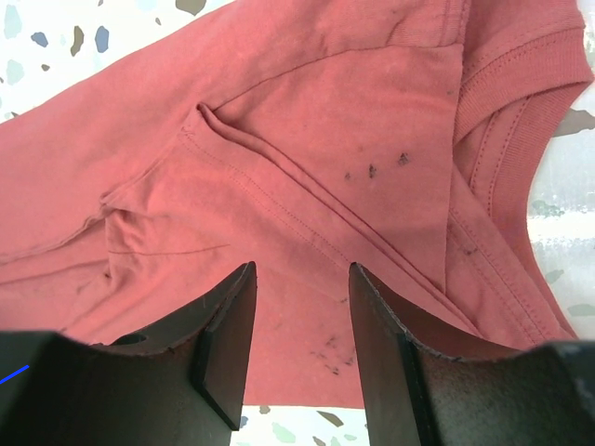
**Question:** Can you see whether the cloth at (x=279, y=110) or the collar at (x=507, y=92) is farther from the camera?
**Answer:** the cloth

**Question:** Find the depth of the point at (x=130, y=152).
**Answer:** 22.9 cm

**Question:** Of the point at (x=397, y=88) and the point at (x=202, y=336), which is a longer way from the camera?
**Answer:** the point at (x=397, y=88)

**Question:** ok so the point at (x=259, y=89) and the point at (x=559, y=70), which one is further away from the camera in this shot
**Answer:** the point at (x=259, y=89)

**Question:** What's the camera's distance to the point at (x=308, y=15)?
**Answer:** 15.9 cm

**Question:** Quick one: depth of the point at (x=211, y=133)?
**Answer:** 18.9 cm

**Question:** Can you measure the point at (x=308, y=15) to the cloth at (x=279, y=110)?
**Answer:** 4.5 cm

